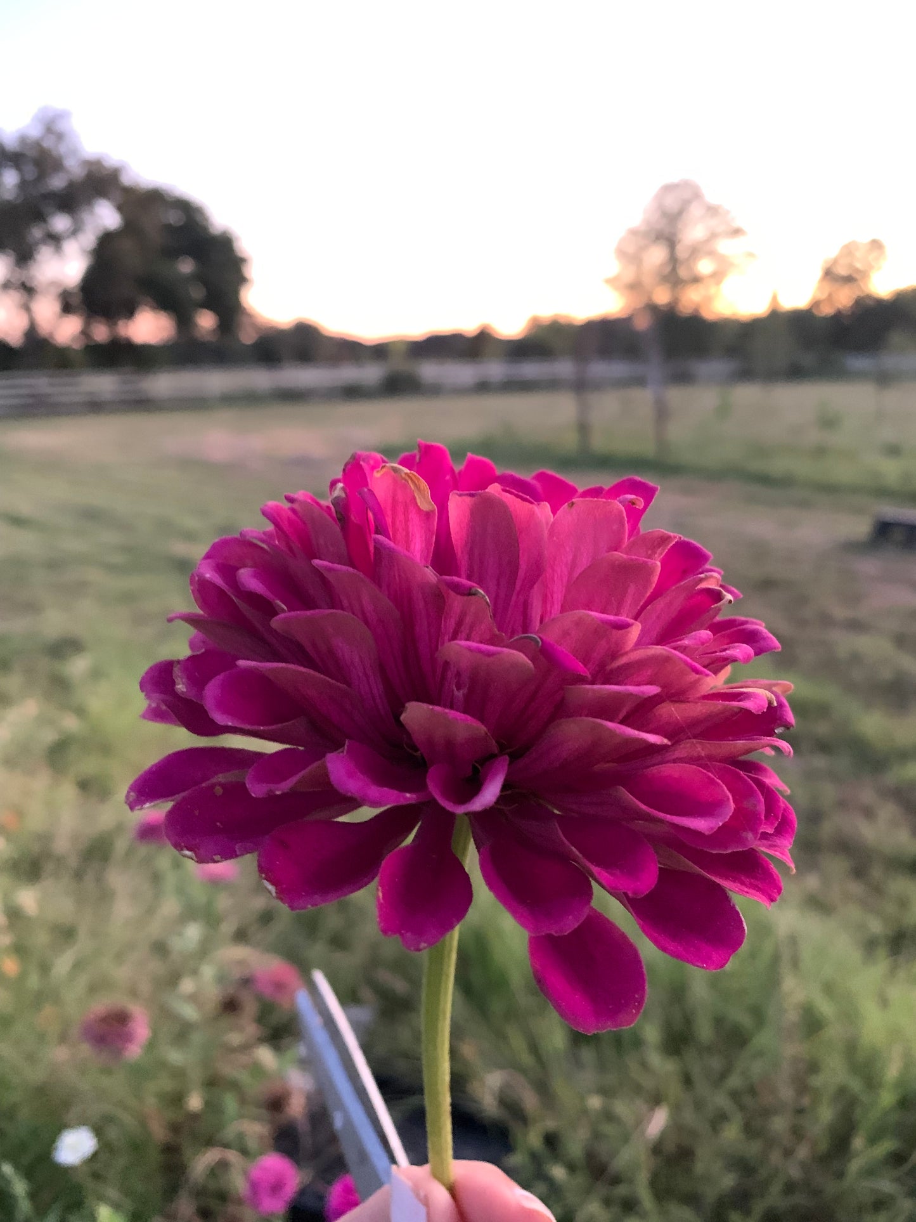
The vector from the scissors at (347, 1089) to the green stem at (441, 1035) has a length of 5.3 cm.
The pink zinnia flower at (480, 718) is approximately 9.2 cm in width.
